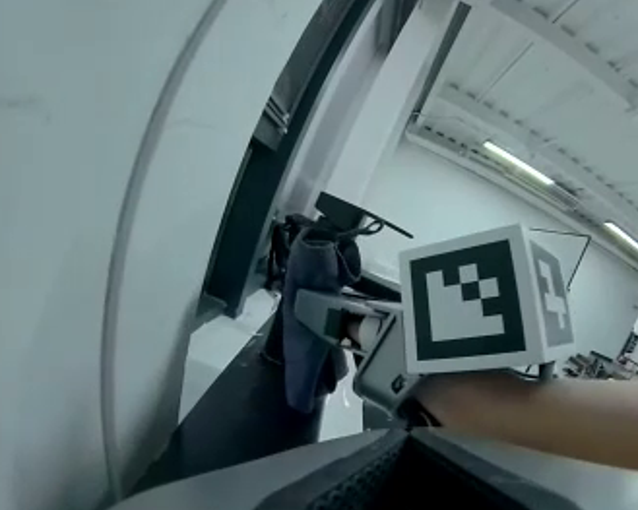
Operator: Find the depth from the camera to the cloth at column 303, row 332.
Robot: About 0.243 m from the camera.
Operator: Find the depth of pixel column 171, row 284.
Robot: About 0.191 m from the camera.
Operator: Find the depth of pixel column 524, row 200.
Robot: About 4.024 m from the camera.
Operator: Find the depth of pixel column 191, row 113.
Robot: About 0.144 m from the camera.
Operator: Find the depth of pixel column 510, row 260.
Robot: About 0.110 m from the camera.
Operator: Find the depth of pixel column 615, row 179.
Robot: About 2.637 m from the camera.
